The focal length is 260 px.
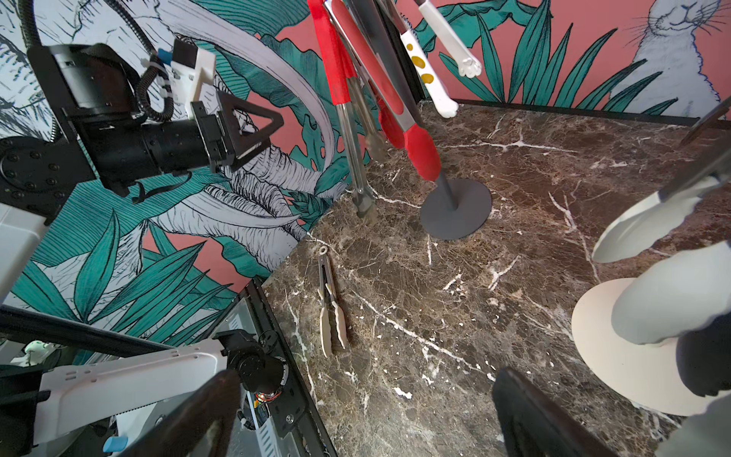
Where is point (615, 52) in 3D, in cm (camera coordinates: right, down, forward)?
(41.5, -27.9, 41.9)

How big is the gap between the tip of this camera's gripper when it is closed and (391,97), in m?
0.274

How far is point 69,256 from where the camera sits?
20.25 inches

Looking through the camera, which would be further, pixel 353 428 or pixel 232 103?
pixel 353 428

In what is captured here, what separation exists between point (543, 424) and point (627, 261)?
0.412m

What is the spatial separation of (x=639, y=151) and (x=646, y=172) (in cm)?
4.3

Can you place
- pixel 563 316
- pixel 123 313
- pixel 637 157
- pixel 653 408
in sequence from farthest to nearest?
1. pixel 123 313
2. pixel 637 157
3. pixel 563 316
4. pixel 653 408

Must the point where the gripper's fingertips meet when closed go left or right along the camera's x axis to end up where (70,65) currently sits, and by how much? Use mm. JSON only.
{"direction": "left", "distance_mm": 279}

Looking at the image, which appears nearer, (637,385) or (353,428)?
(637,385)

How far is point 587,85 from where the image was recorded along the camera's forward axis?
1.575 feet

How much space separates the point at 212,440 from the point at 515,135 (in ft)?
2.095

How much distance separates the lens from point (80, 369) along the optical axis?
32.7cm

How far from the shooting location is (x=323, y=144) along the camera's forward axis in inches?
28.26

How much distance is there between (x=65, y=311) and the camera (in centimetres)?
54.9

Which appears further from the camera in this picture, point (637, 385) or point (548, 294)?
point (548, 294)

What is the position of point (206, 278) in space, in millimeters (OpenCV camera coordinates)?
(-417, 111, 689)

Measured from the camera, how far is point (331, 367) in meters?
0.486

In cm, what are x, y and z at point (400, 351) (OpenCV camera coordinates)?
(6.5, 18.4, 43.5)

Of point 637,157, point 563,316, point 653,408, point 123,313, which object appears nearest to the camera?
point 653,408

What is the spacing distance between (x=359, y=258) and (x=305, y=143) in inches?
13.01

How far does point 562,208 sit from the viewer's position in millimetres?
417

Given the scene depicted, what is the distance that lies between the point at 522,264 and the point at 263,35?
65.4 cm

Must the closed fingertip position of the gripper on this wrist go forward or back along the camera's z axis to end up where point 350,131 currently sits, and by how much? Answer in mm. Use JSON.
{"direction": "forward", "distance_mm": 240}

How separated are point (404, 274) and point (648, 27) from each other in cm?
50.6

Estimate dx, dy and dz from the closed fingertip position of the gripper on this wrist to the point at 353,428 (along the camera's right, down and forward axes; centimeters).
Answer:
(-1.3, 24.0, 31.6)

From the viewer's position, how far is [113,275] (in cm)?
56.9

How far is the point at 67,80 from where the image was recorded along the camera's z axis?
24.7cm
